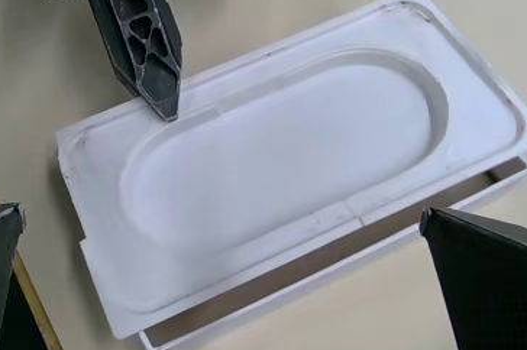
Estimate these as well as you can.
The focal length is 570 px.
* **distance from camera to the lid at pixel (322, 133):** 0.22 m
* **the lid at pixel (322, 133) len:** 0.17 m
